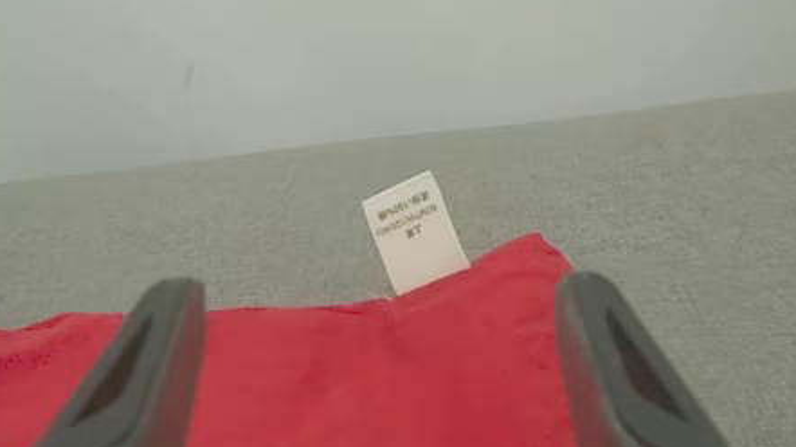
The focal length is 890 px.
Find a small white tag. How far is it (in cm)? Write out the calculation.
Position in the image: (415, 235)
Opposite edges: (394, 186), (432, 279)
Size in the image = sqrt((432 - 394)**2 + (279 - 186)**2) = 100 px
Real size ~ 3.1 cm
Depth = focal length * real size / size in the image = 890 * 3.1 / 100 = 27.6 cm
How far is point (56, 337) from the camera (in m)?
0.284
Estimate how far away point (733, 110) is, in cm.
44.6
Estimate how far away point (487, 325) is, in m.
0.259
